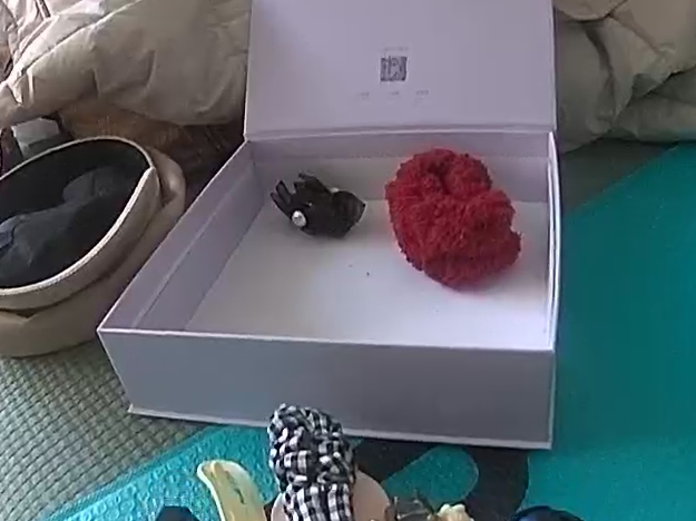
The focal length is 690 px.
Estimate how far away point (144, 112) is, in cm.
51.0
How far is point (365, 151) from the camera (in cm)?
47.5
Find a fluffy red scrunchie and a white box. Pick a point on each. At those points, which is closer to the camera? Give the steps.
Fluffy red scrunchie: at (450, 218), depth ~ 38.5 cm
White box: at (401, 17), depth ~ 45.0 cm
Comparison: 38.5 < 45.0
Closer to the camera: fluffy red scrunchie
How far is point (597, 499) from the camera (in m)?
0.291
